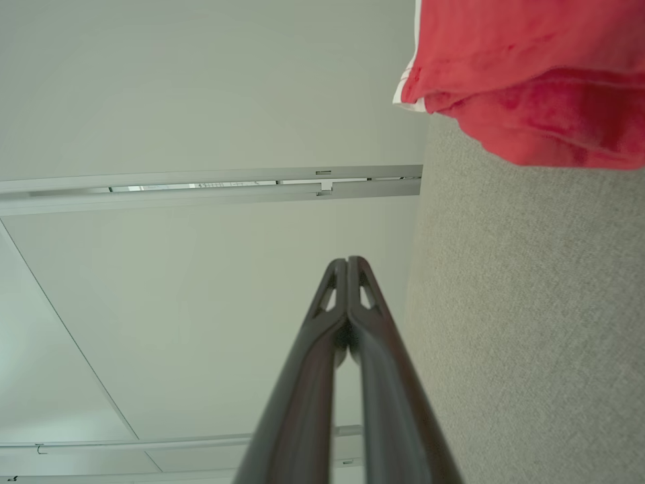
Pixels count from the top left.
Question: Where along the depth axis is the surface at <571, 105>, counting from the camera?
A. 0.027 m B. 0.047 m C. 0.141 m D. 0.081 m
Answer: D

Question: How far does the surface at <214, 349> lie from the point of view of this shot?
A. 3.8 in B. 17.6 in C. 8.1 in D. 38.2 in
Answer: D

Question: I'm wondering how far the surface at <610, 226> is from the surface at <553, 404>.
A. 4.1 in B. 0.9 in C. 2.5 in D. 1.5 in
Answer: A

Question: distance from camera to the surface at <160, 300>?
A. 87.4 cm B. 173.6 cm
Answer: A

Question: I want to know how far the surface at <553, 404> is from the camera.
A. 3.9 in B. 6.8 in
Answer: B

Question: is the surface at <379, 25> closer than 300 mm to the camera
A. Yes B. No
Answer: B

